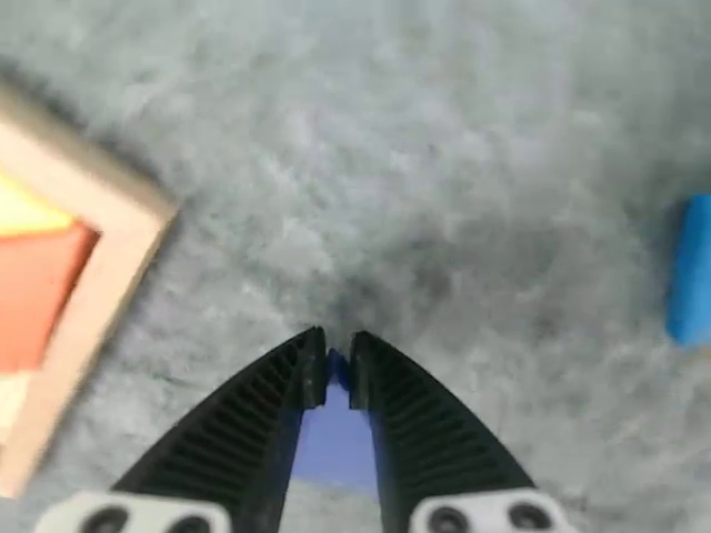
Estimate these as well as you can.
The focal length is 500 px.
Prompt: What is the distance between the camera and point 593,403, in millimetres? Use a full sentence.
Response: The range from the camera to point 593,403 is 135 millimetres.

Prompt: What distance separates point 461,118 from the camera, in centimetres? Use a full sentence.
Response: Looking through the camera, point 461,118 is about 10 centimetres away.

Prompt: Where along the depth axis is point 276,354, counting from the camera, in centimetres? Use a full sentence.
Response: Point 276,354 has a depth from the camera of 11 centimetres.

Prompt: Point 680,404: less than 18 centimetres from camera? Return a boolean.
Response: true

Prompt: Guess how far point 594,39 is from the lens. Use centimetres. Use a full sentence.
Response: From where the picture was taken, point 594,39 is about 9 centimetres away.

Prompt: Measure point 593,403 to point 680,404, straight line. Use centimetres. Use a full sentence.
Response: distance from point 593,403 to point 680,404 is roughly 2 centimetres

